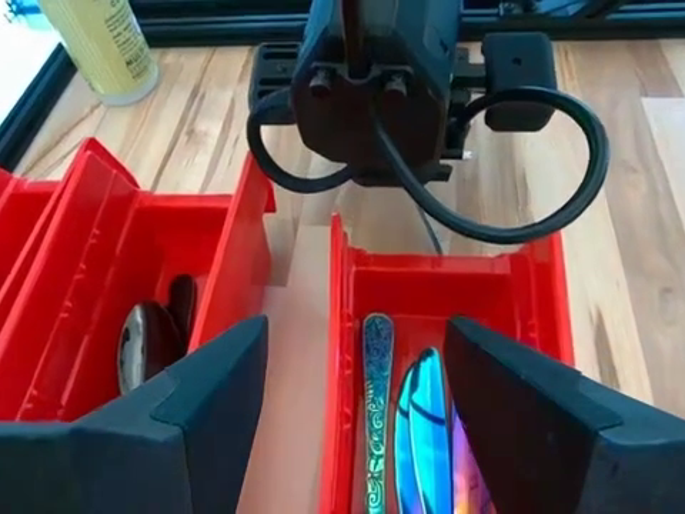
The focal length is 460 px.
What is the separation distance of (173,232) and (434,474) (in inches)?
8.90

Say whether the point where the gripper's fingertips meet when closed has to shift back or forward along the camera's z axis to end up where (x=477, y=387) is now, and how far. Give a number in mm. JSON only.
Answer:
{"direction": "back", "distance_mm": 19}

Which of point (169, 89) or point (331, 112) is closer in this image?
point (331, 112)

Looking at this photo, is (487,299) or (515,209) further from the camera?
(515,209)

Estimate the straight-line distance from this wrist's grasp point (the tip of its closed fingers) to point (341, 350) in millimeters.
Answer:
88

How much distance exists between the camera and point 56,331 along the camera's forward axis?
8.86 inches

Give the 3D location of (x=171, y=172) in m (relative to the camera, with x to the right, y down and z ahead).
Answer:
(-0.146, -0.072, 0.385)

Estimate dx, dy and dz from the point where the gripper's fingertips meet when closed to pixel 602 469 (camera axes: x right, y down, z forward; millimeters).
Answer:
(30, 6, -50)

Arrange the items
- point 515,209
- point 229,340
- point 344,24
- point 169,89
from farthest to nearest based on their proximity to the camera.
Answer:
point 169,89 > point 515,209 > point 344,24 > point 229,340

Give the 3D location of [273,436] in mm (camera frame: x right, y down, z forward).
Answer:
(-41, 104, 265)

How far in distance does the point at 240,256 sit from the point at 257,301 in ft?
0.202

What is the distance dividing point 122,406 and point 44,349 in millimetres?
197

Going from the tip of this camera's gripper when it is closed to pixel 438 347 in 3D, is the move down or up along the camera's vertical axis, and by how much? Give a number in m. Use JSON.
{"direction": "down", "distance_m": 0.035}

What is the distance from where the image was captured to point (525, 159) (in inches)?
14.45

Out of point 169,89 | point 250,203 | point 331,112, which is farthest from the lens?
point 169,89

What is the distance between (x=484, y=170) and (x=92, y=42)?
13.60 inches

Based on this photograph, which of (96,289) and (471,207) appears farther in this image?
(471,207)

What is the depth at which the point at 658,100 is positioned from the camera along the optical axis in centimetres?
39.1

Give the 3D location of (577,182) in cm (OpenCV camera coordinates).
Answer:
(17.2, -5.5, 35.1)

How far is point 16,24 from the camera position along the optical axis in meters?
2.537

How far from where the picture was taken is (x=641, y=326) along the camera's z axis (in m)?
0.289

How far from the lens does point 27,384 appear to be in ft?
0.679

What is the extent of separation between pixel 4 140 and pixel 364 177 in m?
0.364

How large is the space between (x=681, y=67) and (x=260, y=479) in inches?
18.30

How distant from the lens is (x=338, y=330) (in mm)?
192

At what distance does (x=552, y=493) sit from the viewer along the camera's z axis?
0.069 metres

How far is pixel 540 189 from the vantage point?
0.350m
